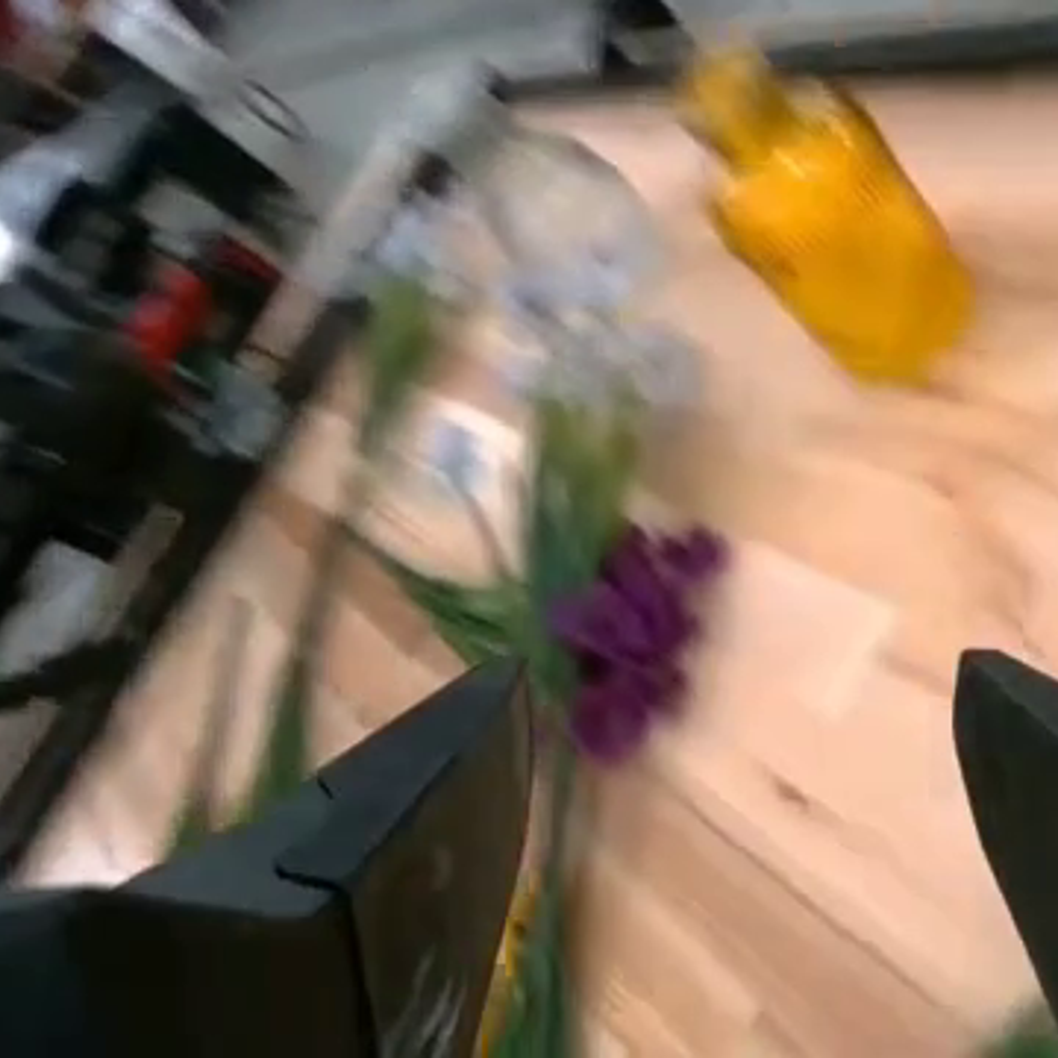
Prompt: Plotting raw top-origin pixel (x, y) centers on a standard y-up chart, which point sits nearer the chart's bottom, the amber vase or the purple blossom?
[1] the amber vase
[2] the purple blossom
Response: 1

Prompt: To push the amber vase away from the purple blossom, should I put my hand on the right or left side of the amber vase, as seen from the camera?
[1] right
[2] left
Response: 2

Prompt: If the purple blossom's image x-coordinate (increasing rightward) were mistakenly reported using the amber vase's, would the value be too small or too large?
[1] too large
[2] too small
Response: 1

